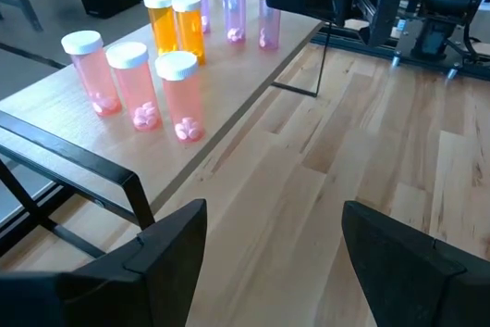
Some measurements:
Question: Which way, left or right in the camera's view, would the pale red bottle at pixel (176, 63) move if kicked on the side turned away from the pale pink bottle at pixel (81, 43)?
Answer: left

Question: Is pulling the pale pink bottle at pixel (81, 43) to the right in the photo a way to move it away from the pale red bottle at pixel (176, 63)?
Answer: no

